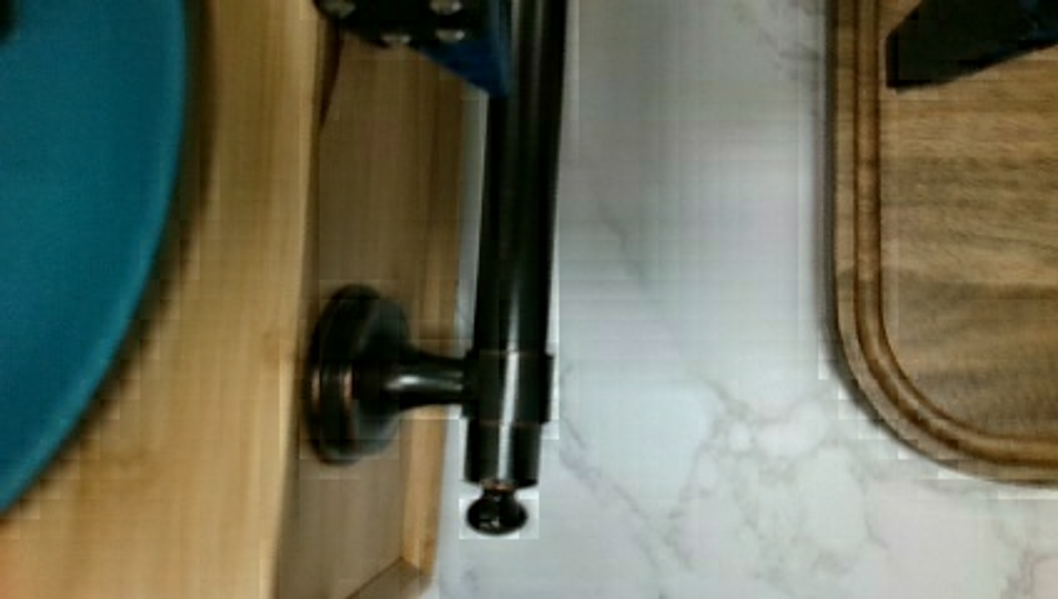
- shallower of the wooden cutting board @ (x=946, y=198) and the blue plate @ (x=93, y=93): The blue plate.
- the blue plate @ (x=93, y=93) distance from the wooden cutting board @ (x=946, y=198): 25.3 centimeters.
